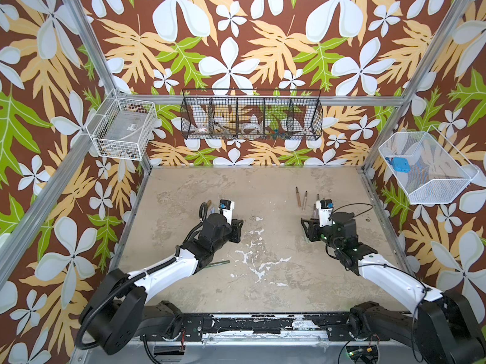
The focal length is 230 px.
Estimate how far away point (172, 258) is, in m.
0.550
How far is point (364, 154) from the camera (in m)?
1.204
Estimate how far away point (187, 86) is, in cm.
91.6
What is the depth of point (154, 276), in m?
0.489
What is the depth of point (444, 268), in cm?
76.9
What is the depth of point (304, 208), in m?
1.053
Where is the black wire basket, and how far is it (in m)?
(212, 114), 0.979 m
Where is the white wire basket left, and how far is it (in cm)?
(122, 128), 86.9 cm
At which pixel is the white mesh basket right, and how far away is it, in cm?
(437, 171), 79.3 cm
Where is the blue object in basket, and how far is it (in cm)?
(399, 164), 87.2 cm
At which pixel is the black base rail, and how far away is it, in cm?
(329, 328), 75.2 cm
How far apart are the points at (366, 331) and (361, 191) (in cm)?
69.5
